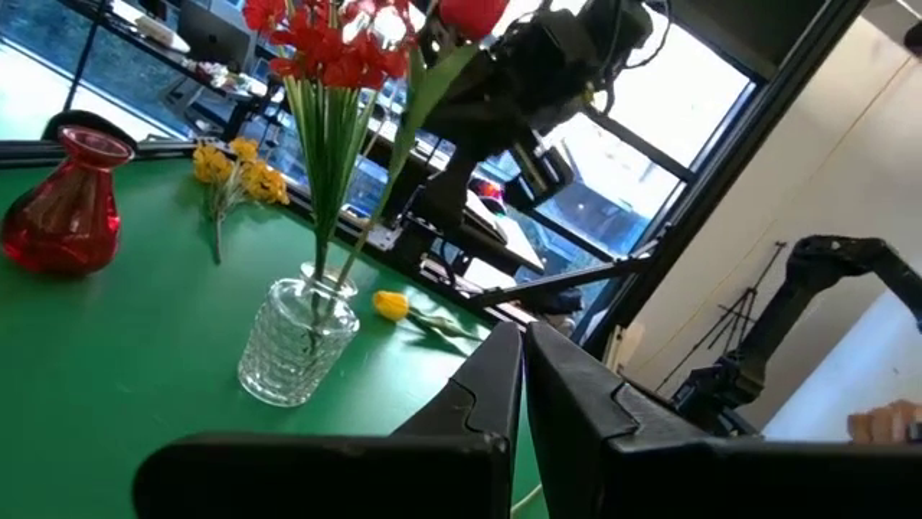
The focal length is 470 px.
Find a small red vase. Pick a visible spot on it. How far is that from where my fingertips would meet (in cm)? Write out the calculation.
Where the fingertips would meet: pixel (508, 346), depth ≈ 11.0 cm
Small red vase: pixel (62, 222), depth ≈ 33.3 cm
Forward = object depth − fingertip depth = 33.3 − 11.0 = 22.3 cm
Right of the fingertips ≈ -30.1 cm
Down from the fingertips ≈ -4.9 cm
Straight-line distance = √(forward² + right² + down²) = √(22.3² + (-30.1)² + (-4.9)²) = 37.8 cm
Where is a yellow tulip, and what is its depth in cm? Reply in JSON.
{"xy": [392, 303], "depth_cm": 58.3}
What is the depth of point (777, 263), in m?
3.27
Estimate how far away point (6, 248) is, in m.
0.33
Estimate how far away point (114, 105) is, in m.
2.99
